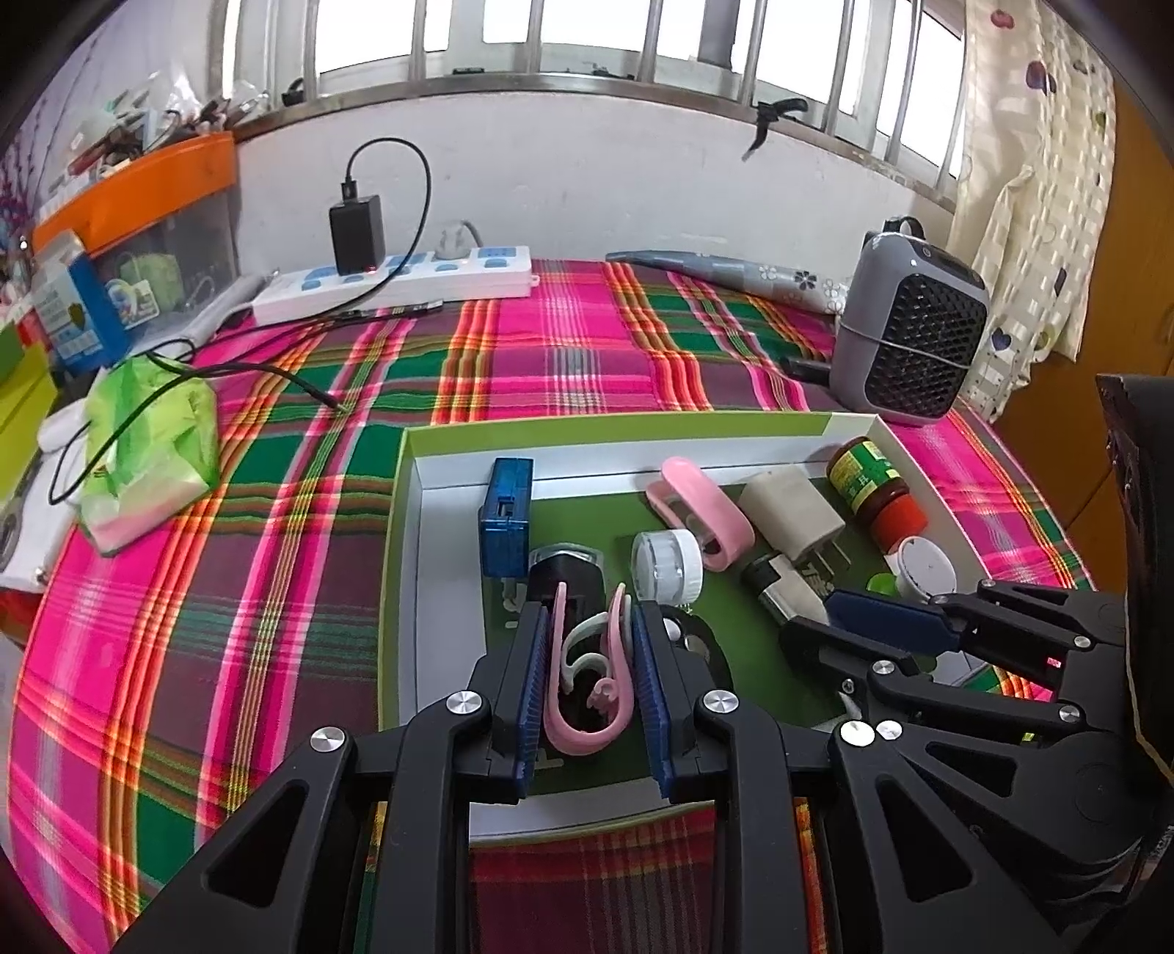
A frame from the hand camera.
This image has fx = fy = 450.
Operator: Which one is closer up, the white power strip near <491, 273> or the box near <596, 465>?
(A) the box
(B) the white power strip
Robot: A
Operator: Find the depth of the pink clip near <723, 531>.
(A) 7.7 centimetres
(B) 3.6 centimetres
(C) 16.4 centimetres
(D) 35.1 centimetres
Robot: C
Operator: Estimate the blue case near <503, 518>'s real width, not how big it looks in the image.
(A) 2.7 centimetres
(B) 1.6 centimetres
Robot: B
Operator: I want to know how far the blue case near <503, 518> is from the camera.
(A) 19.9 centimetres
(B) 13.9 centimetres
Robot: B
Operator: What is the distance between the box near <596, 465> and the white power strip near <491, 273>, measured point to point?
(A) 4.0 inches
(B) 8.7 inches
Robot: B
